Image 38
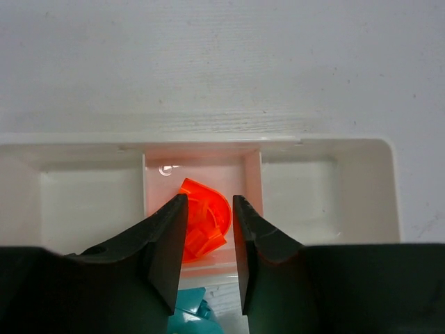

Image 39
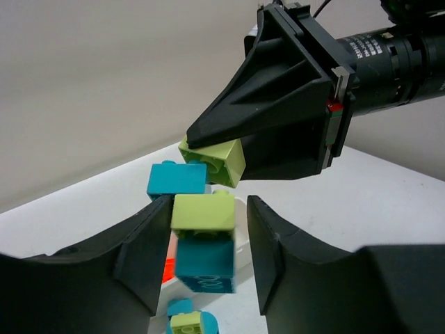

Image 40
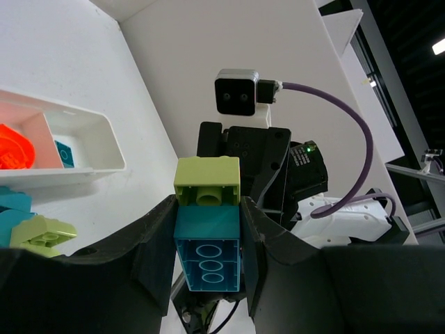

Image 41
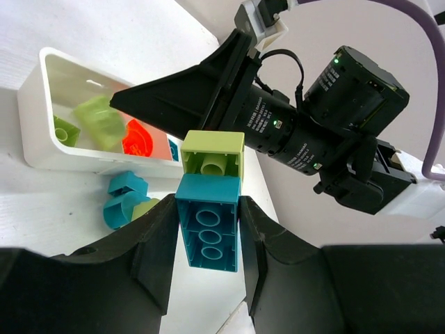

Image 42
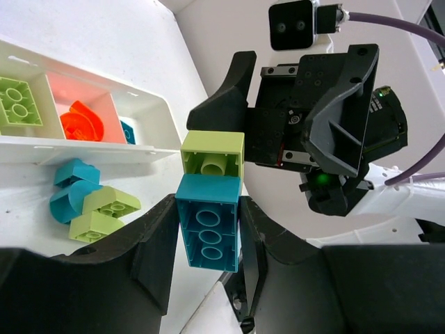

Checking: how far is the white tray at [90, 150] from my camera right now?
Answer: Somewhere near 269 millimetres.
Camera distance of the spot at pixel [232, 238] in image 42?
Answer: 161 millimetres, roughly.
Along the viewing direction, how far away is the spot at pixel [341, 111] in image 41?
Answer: About 223 millimetres from the camera.
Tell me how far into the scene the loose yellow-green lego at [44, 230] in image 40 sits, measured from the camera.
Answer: Around 237 millimetres.
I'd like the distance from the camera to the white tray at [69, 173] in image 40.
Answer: 309 millimetres from the camera.
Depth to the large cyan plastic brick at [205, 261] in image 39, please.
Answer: That's 134 millimetres.
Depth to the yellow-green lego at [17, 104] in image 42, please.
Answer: Roughly 246 millimetres from the viewpoint.
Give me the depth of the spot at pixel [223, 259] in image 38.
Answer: It's about 207 millimetres away.
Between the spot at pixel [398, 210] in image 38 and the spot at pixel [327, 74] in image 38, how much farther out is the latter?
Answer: My estimate is 67 millimetres.
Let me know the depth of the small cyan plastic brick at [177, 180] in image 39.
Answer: 149 millimetres or so.
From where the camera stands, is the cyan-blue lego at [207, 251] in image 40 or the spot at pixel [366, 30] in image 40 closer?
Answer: The cyan-blue lego at [207, 251] in image 40 is closer to the camera.
